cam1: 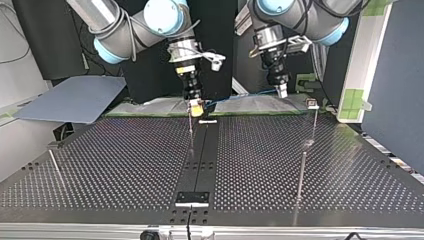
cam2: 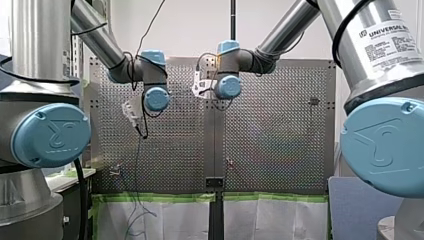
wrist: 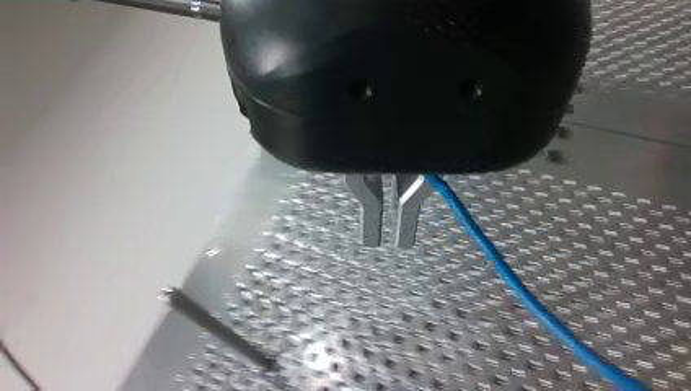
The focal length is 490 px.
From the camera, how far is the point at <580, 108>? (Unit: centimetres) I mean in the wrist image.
48.7 centimetres.

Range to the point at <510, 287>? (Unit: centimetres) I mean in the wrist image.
40.8 centimetres.

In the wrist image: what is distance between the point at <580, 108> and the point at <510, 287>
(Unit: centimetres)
20.4 centimetres.

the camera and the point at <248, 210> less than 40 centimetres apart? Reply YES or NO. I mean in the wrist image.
NO.

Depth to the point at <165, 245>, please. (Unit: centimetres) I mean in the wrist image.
50.5 centimetres.

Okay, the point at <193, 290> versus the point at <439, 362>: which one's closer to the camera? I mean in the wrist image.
The point at <439, 362>.

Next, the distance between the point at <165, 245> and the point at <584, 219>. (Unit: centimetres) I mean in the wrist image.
39.8 centimetres.

